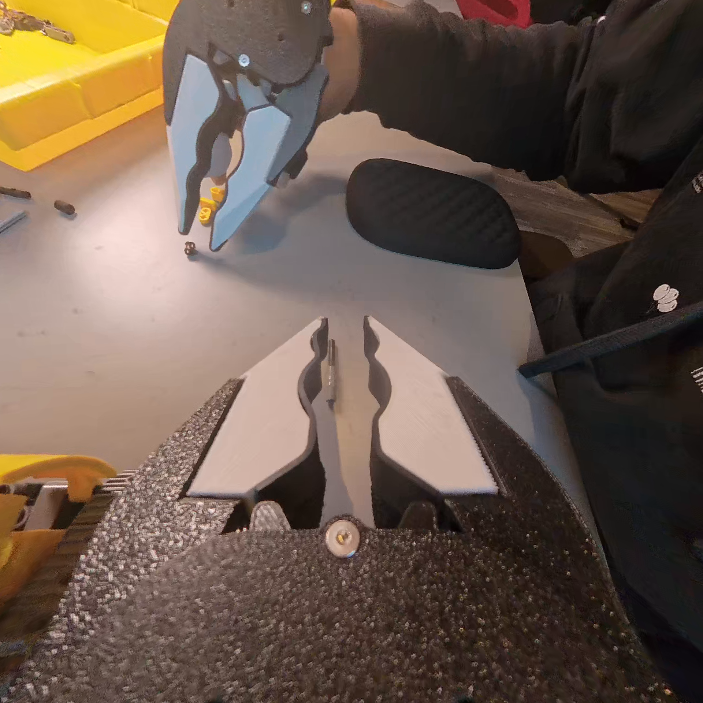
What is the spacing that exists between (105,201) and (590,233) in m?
2.34

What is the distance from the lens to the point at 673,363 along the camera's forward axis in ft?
0.57

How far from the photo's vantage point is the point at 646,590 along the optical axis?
0.16 meters

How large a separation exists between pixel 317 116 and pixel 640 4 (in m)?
0.28

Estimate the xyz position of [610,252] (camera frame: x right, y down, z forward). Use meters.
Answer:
(0.232, -0.089, 0.264)

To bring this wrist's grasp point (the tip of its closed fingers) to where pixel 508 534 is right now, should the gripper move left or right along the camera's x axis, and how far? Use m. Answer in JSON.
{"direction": "right", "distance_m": 0.030}

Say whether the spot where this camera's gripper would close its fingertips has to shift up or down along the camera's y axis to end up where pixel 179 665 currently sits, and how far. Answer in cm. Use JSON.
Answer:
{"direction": "down", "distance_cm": 5.6}

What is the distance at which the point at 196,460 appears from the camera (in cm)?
7.0

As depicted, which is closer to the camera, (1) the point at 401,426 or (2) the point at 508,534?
(2) the point at 508,534

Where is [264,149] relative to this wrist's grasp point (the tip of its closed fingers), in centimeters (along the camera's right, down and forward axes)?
(-5.6, -11.6, 3.8)

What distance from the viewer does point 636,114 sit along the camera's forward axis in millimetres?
240

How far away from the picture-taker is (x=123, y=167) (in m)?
0.25

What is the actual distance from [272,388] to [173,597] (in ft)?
0.17

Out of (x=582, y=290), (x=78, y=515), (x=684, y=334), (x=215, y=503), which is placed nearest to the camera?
(x=215, y=503)

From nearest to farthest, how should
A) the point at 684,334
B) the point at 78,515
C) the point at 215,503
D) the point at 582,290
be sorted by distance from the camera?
the point at 215,503 < the point at 78,515 < the point at 684,334 < the point at 582,290

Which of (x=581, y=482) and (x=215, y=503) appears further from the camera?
(x=581, y=482)

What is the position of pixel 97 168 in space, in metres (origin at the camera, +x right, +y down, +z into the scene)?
(-0.210, -0.151, 0.244)

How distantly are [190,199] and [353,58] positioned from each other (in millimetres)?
174

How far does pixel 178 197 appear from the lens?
205 millimetres

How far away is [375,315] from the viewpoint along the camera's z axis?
0.24 meters

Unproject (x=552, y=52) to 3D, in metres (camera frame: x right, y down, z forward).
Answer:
(0.177, -0.264, 0.260)

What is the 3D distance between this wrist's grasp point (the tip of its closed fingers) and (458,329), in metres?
0.13

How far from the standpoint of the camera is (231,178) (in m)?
0.20

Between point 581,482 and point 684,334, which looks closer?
point 684,334

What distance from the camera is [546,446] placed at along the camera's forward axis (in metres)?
0.21

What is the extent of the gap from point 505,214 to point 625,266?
133 mm

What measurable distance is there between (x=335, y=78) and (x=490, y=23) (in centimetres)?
15.0
